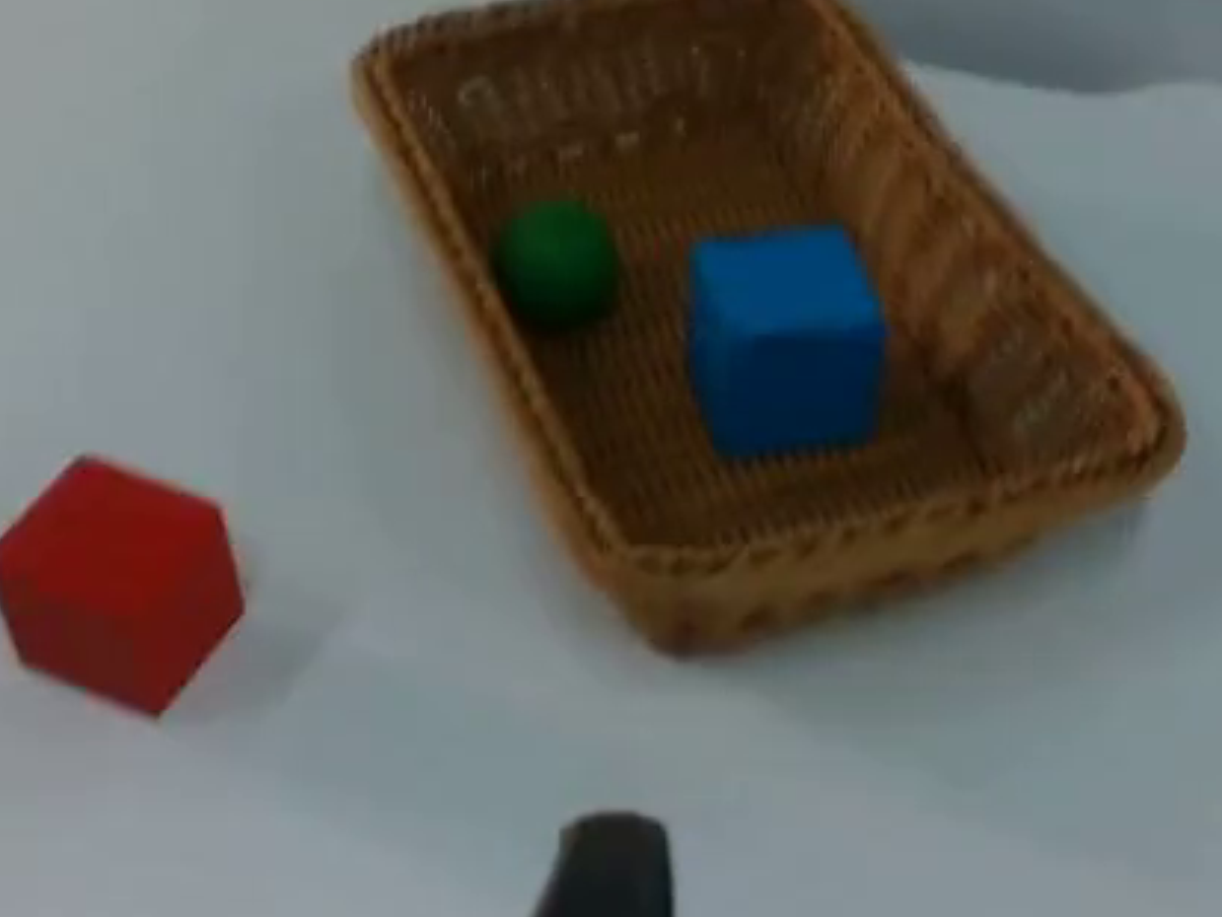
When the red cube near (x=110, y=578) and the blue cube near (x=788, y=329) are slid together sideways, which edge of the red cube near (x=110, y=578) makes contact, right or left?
Right.
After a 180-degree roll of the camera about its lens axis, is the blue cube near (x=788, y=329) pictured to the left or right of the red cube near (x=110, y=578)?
Left.
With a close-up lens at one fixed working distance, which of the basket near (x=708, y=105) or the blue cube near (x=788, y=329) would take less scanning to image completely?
The blue cube.
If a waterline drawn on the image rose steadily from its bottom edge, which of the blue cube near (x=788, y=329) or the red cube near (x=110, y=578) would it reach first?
The red cube.
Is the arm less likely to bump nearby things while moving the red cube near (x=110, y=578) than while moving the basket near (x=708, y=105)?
Yes.
